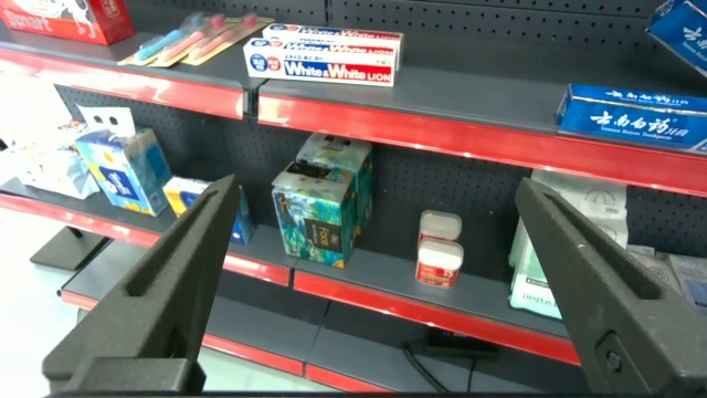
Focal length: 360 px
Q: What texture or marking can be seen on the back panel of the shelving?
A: The dark back panel is covered with rows of small holes.
Q: Less than 30 inches from the camera: is that where the patterned box near (x=322, y=199) is?
A: yep
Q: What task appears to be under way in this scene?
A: The gripper appears to be reaching toward the shelves, possibly to pick up or place a product.
Q: Camera distance of the white boxes near (x=322, y=55) (inches)?
A: 18.8 inches
Q: Camera distance of the spot at pixel (x=238, y=121) (inches)?
A: 34.0 inches
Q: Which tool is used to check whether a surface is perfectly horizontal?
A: A spirit level
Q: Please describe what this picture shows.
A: A dark two-fingered gripper is held open in front of grey store shelves with red edges, which hold toothpaste boxes, toothbrushes, tissue boxes, small containers with white lids and other packaged goods.
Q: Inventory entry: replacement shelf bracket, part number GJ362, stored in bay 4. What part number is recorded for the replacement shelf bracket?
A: The recorded part number is GJ362.
